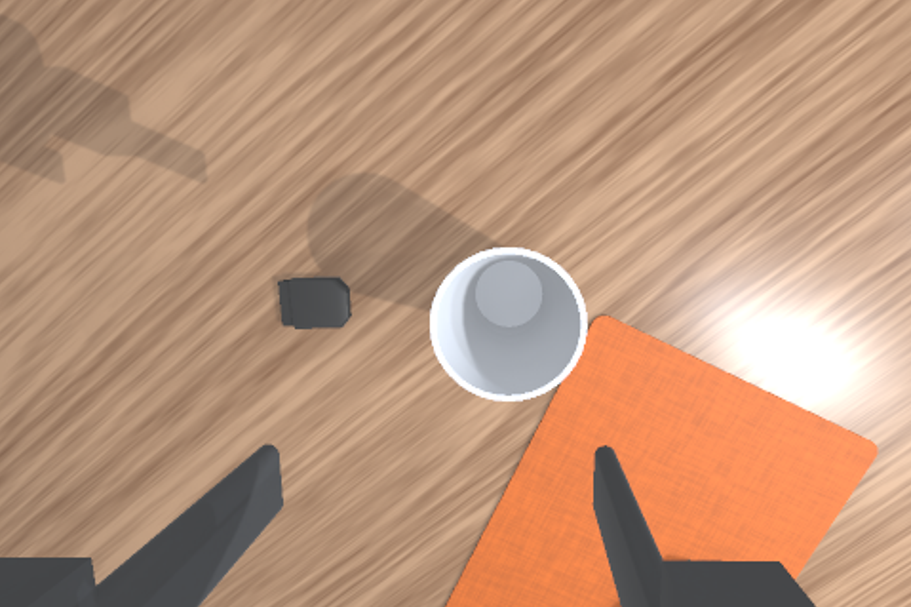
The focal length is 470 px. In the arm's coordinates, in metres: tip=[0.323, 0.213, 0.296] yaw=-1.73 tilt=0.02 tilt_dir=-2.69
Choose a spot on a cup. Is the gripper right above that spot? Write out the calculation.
Cup: pixel (508, 324)
Where the gripper would land: (485, 307)
Offset right in the picture ≈ 0.015 m
Offset up in the picture ≈ -0.013 m
Picture right, in the arm's axes = (cos(yaw), sin(yaw)) = (cos(-1.73), sin(-1.73)) = (-0.159, -0.987)
Picture up, in the arm's axes = (-sin(yaw), cos(yaw)) = (0.987, -0.159)
Move = offset right * picture right + offset up * picture up = 0.015 * (-0.159, -0.987) + (-0.013) * (0.987, -0.159) = (-0.015, -0.013) m
Target = tip + move = (0.323, 0.213) + (-0.015, -0.013) = (0.308, 0.200) m
Distance to move = sqrt((-0.015)^2 + (-0.013)^2) = 0.01985 m
Lined up (within 0.02 m)? 0.01985 < 0.02, so yes
